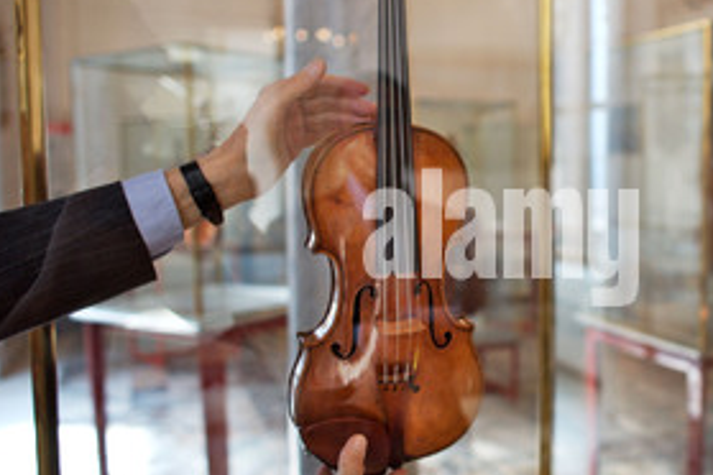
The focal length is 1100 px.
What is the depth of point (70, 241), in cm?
99.7
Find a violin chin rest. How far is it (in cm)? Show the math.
Location: (341, 432)
Edges: (300, 430), (389, 450)
Size in the image = √((389 - 300)² + (450 - 430)²) = 91 px
Physical size ≈ 8.9 cm
Distance = focal length × physical size / size in the image = 1100 × 8.9 / 91 = 107.6 cm
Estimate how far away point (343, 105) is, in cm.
108.7
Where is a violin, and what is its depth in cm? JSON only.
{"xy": [387, 259], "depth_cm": 110.7}
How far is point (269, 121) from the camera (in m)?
1.077
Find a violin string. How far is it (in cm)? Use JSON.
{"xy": [405, 146], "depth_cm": 110.4}
